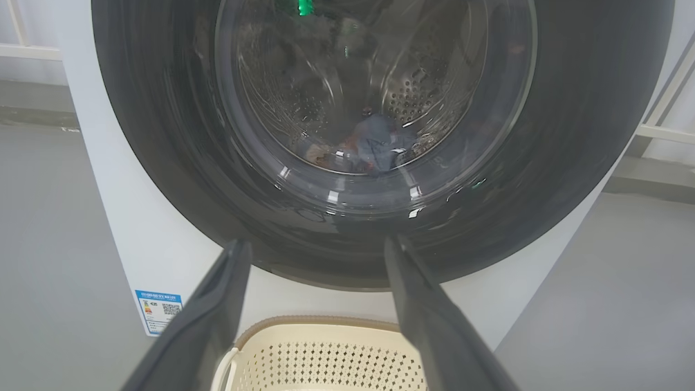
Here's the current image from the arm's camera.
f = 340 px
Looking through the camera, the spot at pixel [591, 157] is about 311 mm away.
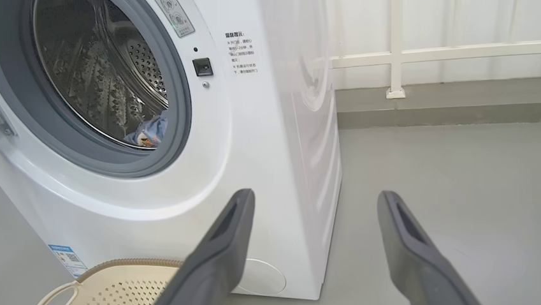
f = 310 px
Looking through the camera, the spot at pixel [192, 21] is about 357 mm away.
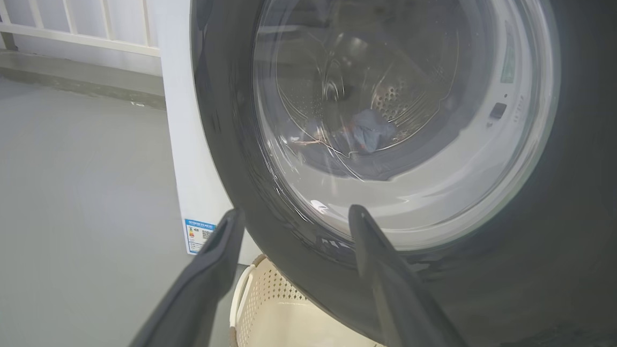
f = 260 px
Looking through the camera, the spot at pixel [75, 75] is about 1029 mm away.
